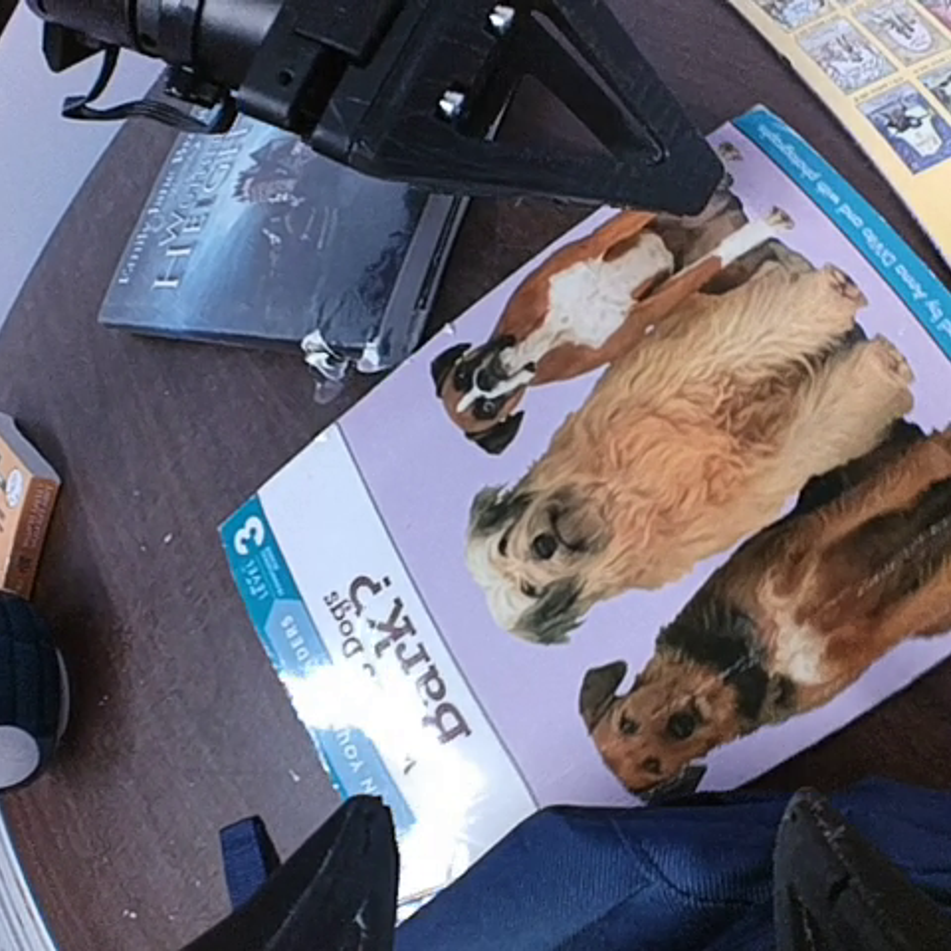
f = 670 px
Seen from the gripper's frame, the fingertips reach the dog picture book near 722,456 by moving 3.6 centimetres to the right, 2.3 centimetres up and 9.4 centimetres forward.
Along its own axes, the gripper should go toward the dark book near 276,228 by 12.0 centimetres to the left and 8.0 centimetres up.
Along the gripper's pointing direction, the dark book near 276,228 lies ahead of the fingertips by 19.4 centimetres.
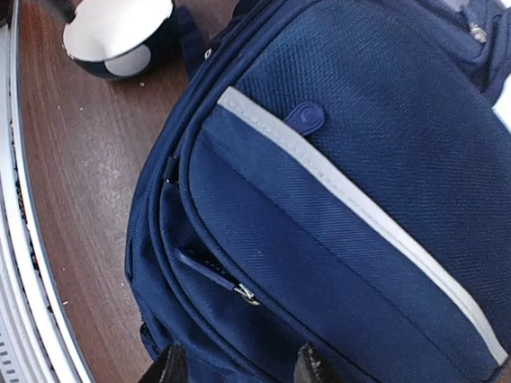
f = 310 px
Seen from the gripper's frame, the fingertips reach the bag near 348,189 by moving 4.4 centimetres to the right, 4.2 centimetres up and 4.7 centimetres forward.
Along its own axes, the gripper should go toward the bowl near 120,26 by 12.7 centimetres to the left and 14.2 centimetres up.
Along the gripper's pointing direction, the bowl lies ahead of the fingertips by 26.4 centimetres.
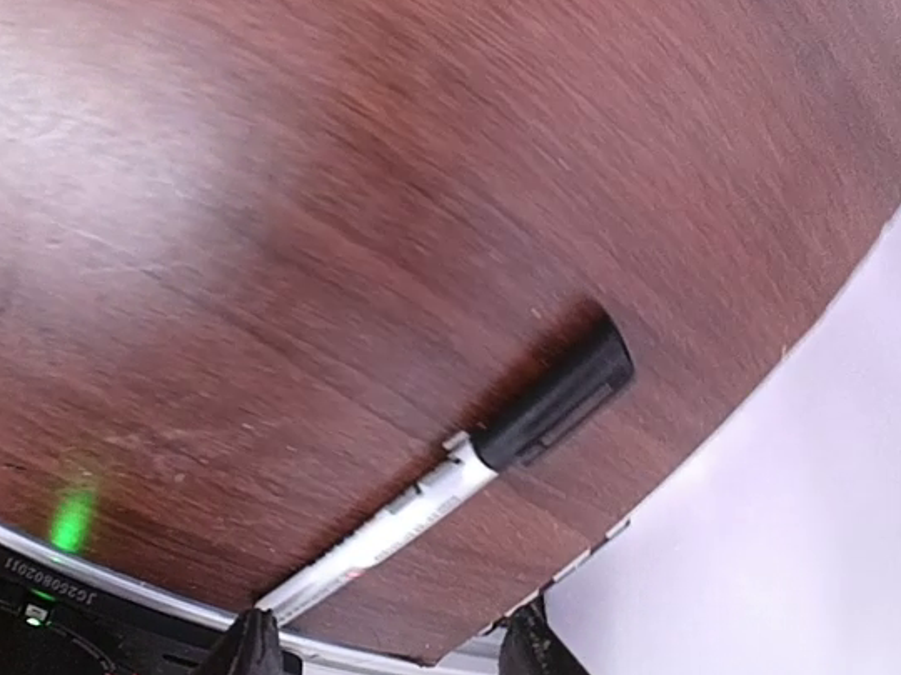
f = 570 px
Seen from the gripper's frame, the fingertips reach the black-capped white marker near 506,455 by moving 2.6 centimetres to the right, 1.4 centimetres up and 3.7 centimetres forward.
